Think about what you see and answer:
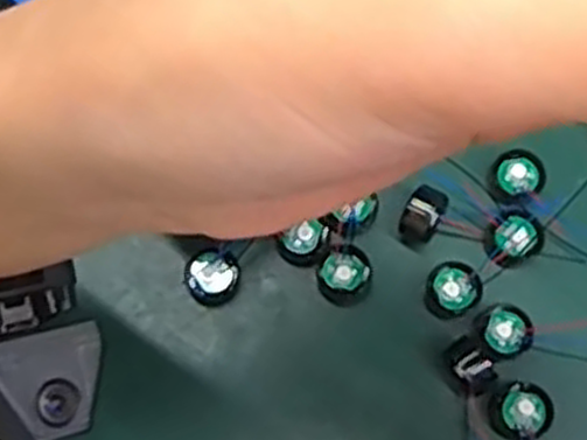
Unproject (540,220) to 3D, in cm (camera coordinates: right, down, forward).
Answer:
(9.6, 0.0, 36.9)

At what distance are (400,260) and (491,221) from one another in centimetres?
3.9

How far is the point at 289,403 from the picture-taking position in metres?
0.36

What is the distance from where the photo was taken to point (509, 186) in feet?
1.22

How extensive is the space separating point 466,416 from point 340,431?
47mm

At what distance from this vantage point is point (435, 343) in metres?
0.36

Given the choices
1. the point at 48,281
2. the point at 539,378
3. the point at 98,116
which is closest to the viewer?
the point at 98,116

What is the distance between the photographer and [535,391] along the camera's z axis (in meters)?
0.35

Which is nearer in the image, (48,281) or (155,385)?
(48,281)

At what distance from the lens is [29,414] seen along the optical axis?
22.5cm

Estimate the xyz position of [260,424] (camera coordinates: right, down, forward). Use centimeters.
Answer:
(-1.3, 7.8, 35.5)

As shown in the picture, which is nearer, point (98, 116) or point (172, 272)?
point (98, 116)

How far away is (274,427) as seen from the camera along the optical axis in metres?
0.35

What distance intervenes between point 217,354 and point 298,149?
0.817 ft

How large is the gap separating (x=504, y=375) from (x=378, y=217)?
0.08 metres

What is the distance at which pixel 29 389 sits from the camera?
0.23 m

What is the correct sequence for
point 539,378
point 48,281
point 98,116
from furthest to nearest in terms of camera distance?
point 539,378 → point 48,281 → point 98,116

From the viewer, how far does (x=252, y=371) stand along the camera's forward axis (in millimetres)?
359

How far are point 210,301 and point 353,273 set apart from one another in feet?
0.19

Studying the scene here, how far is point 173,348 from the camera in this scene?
0.36 m

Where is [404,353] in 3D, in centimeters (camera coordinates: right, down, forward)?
(4.3, 5.1, 36.2)

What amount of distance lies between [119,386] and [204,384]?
0.108ft
